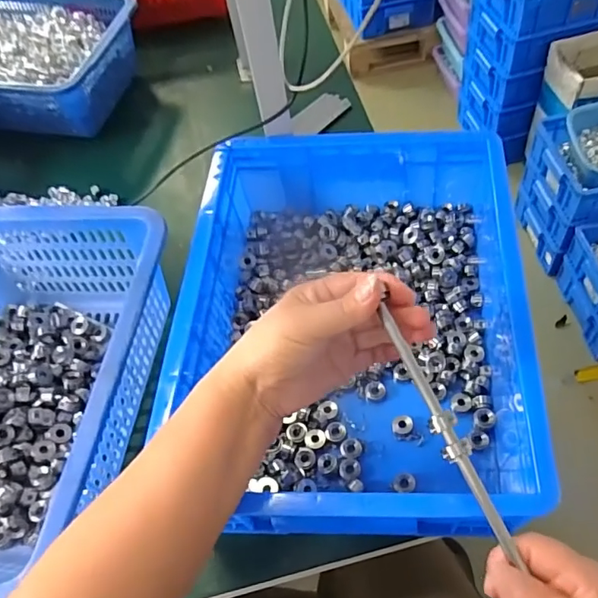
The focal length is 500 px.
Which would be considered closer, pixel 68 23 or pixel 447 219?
pixel 447 219

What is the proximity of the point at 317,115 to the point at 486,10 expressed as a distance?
119.7 cm

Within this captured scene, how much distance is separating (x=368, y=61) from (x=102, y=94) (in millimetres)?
1681

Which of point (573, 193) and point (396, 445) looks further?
point (573, 193)

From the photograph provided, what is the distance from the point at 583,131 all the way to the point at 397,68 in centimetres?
105.1

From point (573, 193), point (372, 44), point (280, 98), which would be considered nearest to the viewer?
point (280, 98)

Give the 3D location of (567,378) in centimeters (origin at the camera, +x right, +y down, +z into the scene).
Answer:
(72.0, 21.1, 124.8)

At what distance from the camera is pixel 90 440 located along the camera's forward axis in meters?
0.39

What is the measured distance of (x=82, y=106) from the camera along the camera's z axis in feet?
2.58

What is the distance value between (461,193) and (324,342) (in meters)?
0.37

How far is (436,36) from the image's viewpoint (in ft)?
7.11

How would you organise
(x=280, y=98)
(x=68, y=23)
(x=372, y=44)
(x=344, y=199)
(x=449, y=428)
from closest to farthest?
1. (x=449, y=428)
2. (x=280, y=98)
3. (x=344, y=199)
4. (x=68, y=23)
5. (x=372, y=44)

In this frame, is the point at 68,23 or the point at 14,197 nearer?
the point at 14,197

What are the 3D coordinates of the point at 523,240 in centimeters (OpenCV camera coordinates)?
(74.2, -18.4, 161.9)

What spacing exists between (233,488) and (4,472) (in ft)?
0.91

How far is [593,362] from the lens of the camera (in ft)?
4.12

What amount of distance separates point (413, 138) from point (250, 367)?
0.36 m

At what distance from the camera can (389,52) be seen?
88.25 inches

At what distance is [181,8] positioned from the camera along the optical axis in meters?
0.96

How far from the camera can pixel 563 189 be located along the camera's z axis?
135.9 centimetres

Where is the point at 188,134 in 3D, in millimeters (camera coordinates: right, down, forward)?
(-158, -239, 841)

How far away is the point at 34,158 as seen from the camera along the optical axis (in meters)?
0.84

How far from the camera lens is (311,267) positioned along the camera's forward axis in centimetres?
58.7
